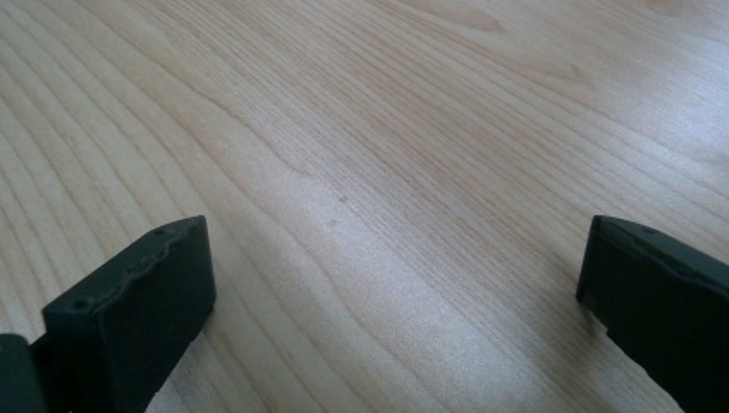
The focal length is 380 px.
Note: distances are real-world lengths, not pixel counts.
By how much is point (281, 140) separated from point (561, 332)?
0.094 meters

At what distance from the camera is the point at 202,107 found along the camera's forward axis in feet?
0.402

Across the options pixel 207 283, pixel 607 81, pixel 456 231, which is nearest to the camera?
pixel 207 283

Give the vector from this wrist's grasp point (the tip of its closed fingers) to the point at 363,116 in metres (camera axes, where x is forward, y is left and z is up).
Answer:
(0.008, 0.009, 0.036)

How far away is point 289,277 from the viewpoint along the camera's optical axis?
97 millimetres

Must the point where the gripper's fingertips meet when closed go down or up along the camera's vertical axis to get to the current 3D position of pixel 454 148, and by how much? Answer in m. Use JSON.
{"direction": "up", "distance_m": 0.024}

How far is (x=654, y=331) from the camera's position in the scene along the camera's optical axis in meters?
0.066

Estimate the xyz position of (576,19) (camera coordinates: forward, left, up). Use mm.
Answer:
(141, -82, 71)

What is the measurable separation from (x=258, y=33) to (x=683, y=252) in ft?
0.459

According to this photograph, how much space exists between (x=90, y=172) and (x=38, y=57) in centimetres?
5.9

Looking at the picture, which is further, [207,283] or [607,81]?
[607,81]

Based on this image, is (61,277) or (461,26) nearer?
(61,277)

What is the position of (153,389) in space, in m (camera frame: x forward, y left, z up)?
(0.062, 0.035, -0.031)

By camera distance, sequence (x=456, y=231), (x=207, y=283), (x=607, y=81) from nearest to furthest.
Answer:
(x=207, y=283), (x=456, y=231), (x=607, y=81)

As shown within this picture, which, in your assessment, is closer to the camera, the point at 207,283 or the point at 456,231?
the point at 207,283

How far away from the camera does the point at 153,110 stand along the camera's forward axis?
12.2 centimetres

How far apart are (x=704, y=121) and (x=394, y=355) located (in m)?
0.124

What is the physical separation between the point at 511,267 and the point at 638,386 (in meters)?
0.038

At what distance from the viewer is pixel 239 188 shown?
0.358ft

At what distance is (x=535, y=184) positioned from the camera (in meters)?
0.110

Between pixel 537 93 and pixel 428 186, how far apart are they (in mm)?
53

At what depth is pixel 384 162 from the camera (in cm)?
11.3

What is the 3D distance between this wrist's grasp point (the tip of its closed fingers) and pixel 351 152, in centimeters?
2.6

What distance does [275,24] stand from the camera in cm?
14.0

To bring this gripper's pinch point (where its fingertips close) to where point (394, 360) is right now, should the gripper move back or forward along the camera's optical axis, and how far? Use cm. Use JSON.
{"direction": "back", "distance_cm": 2.4}

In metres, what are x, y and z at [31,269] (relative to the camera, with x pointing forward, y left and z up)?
(0.098, 0.088, -0.017)

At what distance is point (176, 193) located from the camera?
4.26 inches
